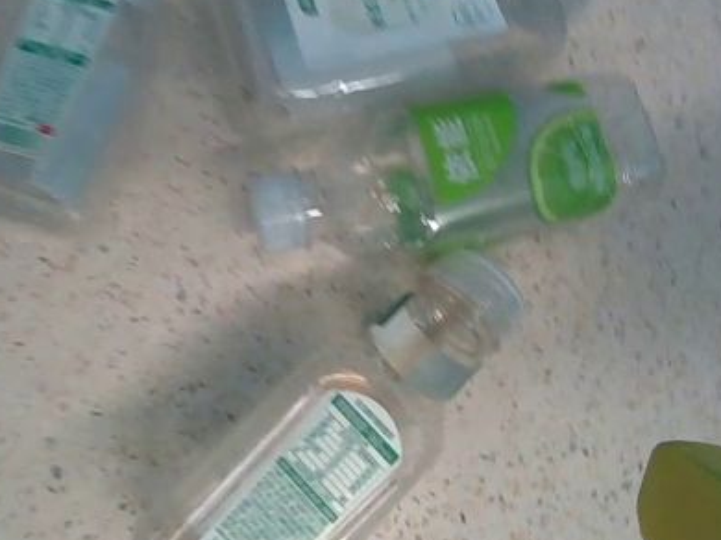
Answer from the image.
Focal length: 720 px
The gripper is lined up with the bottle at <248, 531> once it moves 10 mm left and 122 mm down.
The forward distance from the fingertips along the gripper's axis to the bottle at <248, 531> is 90 mm.
